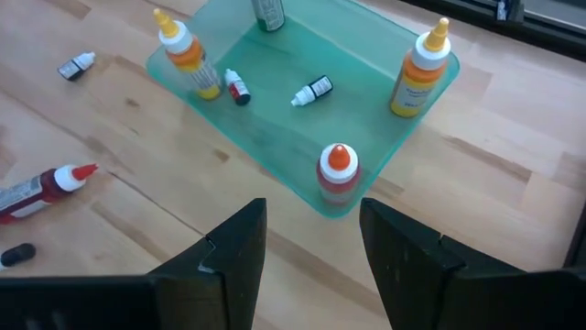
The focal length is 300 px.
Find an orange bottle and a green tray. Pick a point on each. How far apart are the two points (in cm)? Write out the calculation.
Orange bottle: at (426, 58), depth ~ 23.2 cm
Green tray: at (336, 40), depth ~ 36.1 cm
Offset in the image plane ~ 8.4 cm
Depth offset = 36.1 - 23.2 = 12.9 cm
Total distance = sqrt(offset in the image plane**2 + depth offset**2) = sqrt(8.4**2 + 12.9**2) = 15.4 cm
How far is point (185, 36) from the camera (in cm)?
27.0
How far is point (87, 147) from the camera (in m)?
0.36
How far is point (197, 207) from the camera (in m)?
0.32
